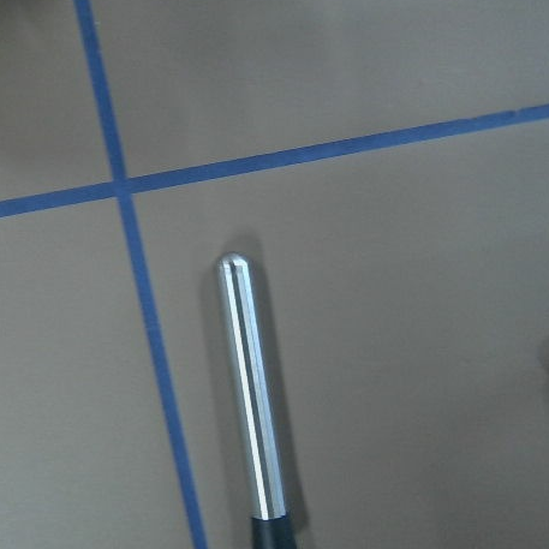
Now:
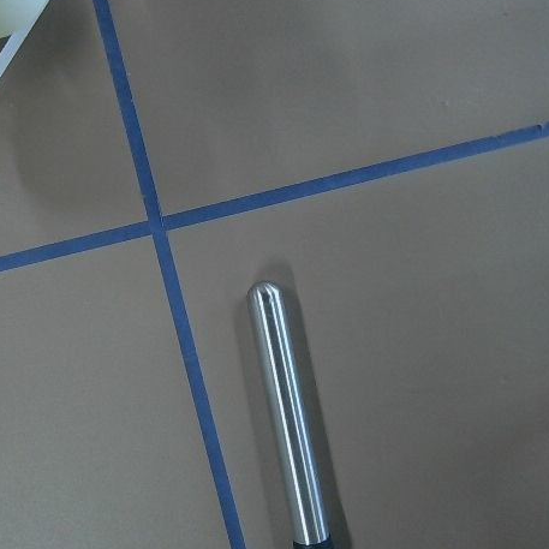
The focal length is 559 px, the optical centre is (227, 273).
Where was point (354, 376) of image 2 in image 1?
[319, 352]
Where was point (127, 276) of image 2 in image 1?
[88, 240]
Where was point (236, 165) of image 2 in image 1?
[208, 128]
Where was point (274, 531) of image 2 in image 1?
[230, 506]
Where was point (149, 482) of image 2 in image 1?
[103, 454]
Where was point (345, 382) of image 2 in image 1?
[309, 358]
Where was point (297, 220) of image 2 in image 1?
[269, 190]
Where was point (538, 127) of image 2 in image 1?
[512, 113]
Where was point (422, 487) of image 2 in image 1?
[379, 464]
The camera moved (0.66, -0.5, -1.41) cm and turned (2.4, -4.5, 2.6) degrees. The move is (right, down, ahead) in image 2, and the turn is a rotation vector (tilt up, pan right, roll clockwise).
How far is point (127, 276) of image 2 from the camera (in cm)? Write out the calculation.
Match in image 1: (88, 240)
Lens distortion: small
Without the rotation = (88, 240) rotated by (-2.4, 4.5, -2.6) degrees = (133, 269)
Shift in y = 269 - 276 = -7 px, too small to triangulate
Depth by eye ≈ 37.4 cm
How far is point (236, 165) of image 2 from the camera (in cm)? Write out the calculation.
Match in image 1: (208, 128)
Lens distortion: small
Without the rotation = (208, 128) rotated by (-2.4, 4.5, -2.6) degrees = (246, 153)
Shift in y = 153 - 165 = -12 px
Pixels from centre = 153 - 273 = -120 px
Depth = (focal length * move down - pixels from centre * move ahead) / shift = (559 * (-0.5) - (-120) * (-1.41)) / (-12) = (-279.5 - 169.2) / (-12) = -448.7 / (-12) = 37.4 cm
